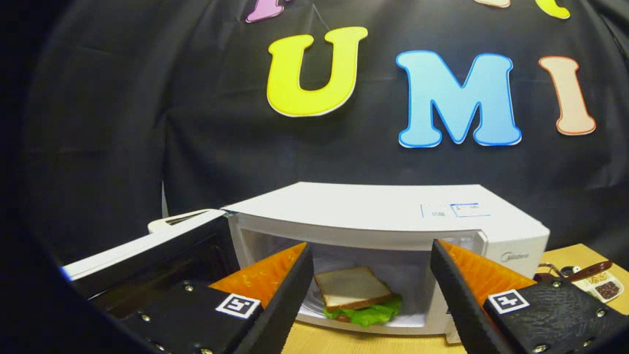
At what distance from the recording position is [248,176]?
0.703m

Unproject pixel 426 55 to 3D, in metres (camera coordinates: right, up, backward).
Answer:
(0.283, 0.367, -0.492)

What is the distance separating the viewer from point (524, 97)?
394 mm

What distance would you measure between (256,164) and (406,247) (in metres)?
0.556

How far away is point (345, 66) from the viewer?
566 mm

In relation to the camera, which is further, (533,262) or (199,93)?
(199,93)

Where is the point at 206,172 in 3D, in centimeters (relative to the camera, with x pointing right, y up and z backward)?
(-36.7, 0.6, -73.6)

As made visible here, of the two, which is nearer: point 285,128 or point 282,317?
point 282,317

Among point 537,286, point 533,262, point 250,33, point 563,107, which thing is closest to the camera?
point 537,286

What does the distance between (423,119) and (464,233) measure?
0.412 metres

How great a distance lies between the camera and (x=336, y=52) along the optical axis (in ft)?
1.888

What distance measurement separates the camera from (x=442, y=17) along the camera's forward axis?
456 mm

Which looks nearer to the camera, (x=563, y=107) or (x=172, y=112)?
(x=563, y=107)

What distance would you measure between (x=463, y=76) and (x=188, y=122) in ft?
2.887

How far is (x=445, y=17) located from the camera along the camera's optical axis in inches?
17.84

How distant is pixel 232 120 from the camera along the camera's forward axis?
69.8 cm

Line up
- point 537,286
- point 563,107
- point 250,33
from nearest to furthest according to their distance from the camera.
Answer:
point 537,286 → point 563,107 → point 250,33

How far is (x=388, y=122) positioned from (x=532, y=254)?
475 millimetres

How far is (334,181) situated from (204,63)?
67.6 centimetres

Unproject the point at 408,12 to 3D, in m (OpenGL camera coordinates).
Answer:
(0.250, 0.552, -0.494)

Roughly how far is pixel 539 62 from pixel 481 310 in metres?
0.762

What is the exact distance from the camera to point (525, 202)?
16.29 inches

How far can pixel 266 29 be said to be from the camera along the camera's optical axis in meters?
0.657
